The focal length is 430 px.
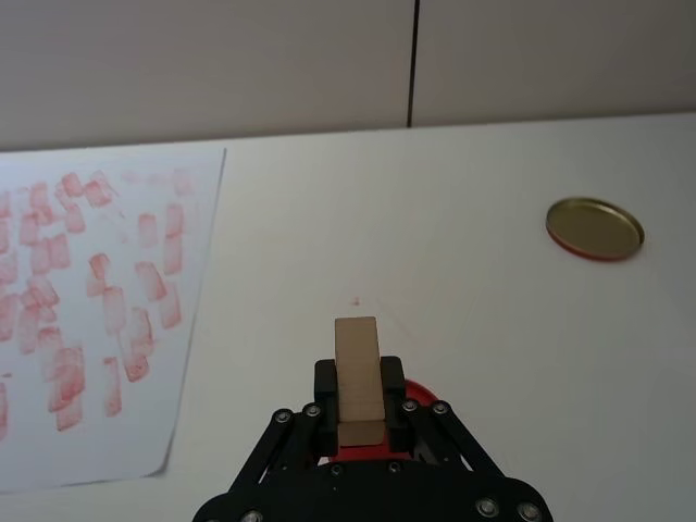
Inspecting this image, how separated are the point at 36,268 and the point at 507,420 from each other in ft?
1.084

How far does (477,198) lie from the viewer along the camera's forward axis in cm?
34.9

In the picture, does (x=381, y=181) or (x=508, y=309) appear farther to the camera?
(x=381, y=181)

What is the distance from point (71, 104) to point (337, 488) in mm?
430

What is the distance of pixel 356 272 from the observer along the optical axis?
0.300 meters

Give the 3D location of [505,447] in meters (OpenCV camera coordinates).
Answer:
(0.080, 0.094, 0.215)

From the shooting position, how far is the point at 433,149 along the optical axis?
0.393 m

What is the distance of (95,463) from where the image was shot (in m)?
0.215

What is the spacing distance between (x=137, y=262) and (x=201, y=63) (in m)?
0.187

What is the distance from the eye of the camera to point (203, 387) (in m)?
0.243

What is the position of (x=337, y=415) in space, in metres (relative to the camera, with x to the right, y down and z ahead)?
(-0.003, 0.055, 0.153)

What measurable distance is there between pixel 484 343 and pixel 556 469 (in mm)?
76

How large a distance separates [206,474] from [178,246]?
0.170m

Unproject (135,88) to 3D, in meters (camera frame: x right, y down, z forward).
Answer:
(-0.191, -0.157, 0.385)

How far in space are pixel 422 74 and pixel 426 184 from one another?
0.112 metres

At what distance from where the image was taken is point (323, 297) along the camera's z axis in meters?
0.286

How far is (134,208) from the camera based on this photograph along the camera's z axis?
351 millimetres

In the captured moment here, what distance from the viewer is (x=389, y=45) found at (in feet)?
1.219

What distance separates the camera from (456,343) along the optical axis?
25.9 centimetres

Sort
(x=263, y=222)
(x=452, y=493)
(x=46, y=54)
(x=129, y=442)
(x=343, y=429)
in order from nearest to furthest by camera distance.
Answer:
1. (x=452, y=493)
2. (x=343, y=429)
3. (x=129, y=442)
4. (x=263, y=222)
5. (x=46, y=54)

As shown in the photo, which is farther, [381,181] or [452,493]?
[381,181]

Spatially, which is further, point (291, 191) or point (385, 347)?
point (291, 191)

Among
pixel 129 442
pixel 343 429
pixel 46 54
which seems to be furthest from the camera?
pixel 46 54
